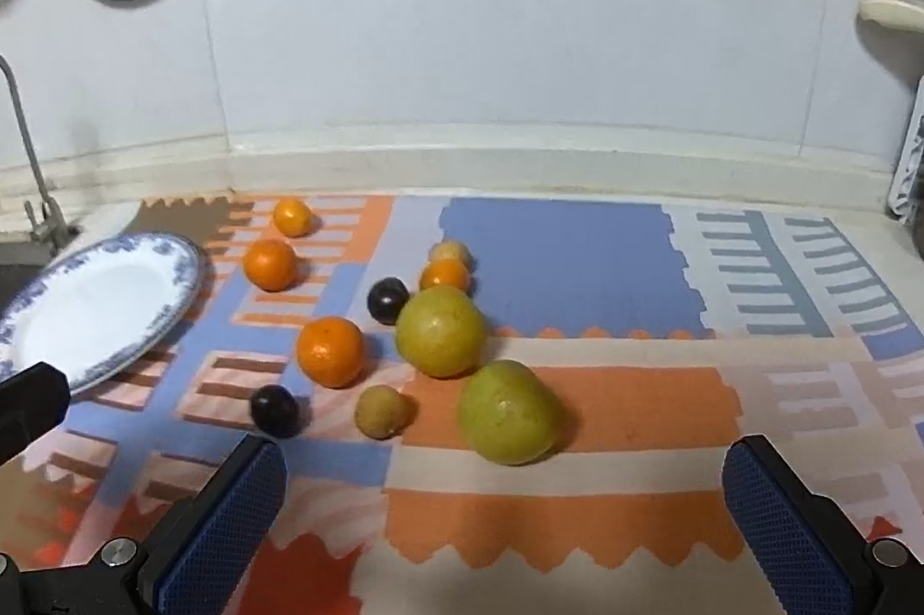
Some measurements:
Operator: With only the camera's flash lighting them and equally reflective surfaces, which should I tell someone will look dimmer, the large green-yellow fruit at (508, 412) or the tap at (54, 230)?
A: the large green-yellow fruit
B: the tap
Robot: B
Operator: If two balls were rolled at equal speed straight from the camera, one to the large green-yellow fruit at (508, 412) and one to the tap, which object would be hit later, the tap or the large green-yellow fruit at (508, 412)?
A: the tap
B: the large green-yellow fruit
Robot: A
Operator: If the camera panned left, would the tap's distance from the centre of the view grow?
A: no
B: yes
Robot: A
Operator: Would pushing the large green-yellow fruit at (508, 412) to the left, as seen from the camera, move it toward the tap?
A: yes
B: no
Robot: A
